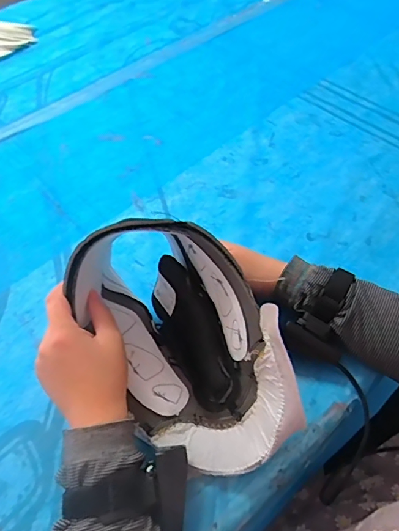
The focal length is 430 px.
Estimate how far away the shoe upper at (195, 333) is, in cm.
41.1
